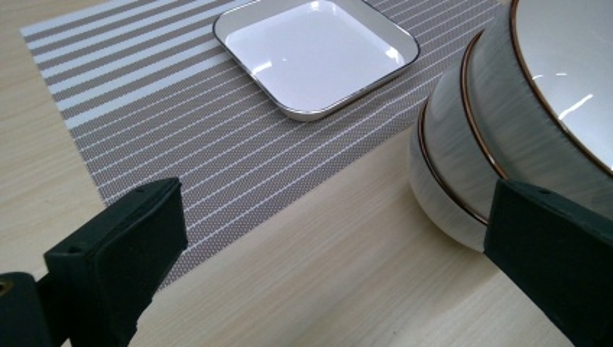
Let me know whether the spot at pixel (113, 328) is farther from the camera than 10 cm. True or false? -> False.
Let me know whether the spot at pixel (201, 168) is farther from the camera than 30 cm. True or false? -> False.
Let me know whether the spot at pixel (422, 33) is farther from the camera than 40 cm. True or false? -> False.
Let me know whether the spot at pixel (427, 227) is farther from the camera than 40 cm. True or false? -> False.
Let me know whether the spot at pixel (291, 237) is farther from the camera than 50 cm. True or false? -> False.
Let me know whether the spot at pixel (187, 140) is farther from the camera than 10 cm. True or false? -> True.
